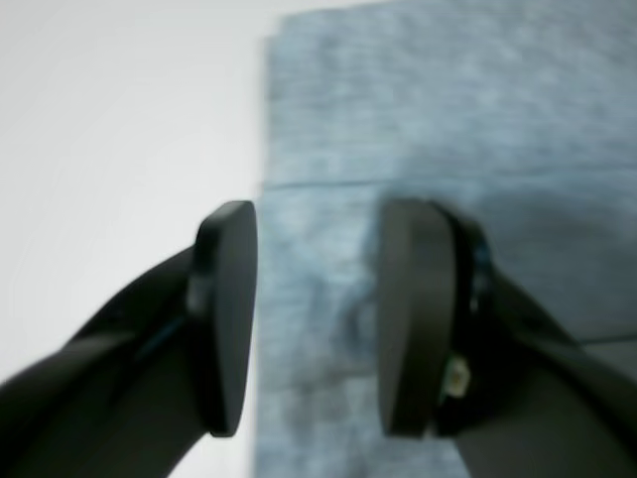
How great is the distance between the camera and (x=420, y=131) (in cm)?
19.9

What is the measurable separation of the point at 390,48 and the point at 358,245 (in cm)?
7.4

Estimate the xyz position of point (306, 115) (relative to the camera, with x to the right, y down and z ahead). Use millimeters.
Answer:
(-4, -45, 205)

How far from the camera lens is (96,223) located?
213 millimetres

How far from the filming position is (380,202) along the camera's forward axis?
197mm

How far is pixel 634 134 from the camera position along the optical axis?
7.44 inches

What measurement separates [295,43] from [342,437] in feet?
0.476

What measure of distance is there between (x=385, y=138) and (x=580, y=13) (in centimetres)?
8.2

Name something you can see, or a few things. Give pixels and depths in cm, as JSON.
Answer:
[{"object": "T-shirt", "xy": [590, 150], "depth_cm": 19.0}]

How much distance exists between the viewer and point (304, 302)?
7.67 inches

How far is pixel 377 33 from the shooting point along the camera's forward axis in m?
0.206

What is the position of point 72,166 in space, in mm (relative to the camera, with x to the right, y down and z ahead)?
(-95, -28, 218)

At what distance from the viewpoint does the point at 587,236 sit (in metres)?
0.178

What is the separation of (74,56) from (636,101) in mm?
212

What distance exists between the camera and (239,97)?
210 mm
